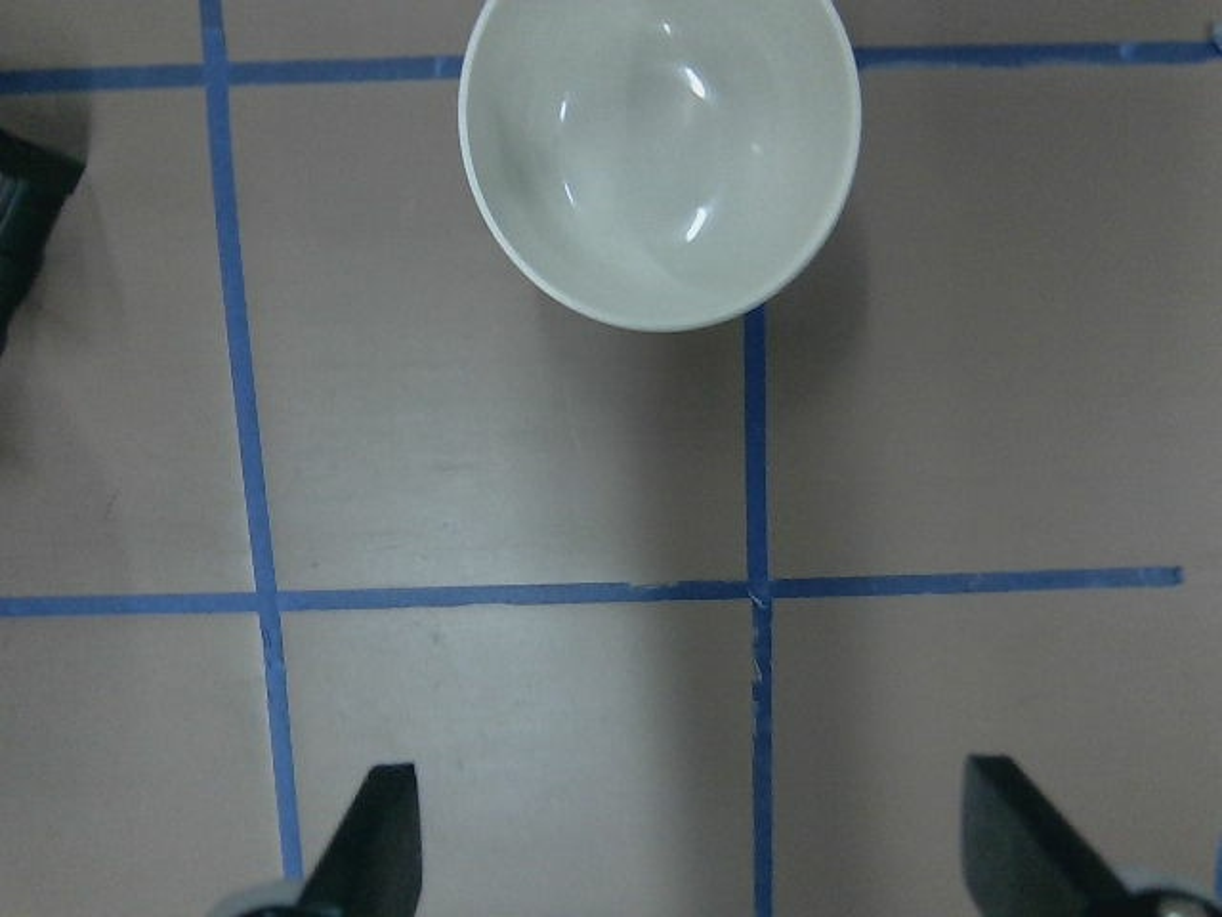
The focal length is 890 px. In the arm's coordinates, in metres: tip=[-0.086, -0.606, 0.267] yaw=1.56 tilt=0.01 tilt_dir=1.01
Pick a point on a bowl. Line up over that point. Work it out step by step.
Bowl: at (659, 148)
Spot straight below the gripper: (639, 514)
Offset right in the image ≈ 0.011 m
Offset up in the image ≈ 0.168 m
Image right, in the arm's axes = (cos(yaw), sin(yaw)) = (cos(1.56), sin(1.56)) = (0.011, 1.000)
Image up, in the arm's axes = (-sin(yaw), cos(yaw)) = (-1.000, 0.011)
Move = offset right × image right + offset up × image up = 0.011 × (0.011, 1.000) + 0.168 × (-1.000, 0.011) = (-0.168, 0.013) m
Goal = tip + move = (-0.086, -0.606) + (-0.168, 0.013) = (-0.254, -0.593) m
Length of the move = √((-0.168)² + 0.013²) = 0.169 m
Lined up to begin with (within 0.02 m)? 0.169 ≥ 0.02, so no
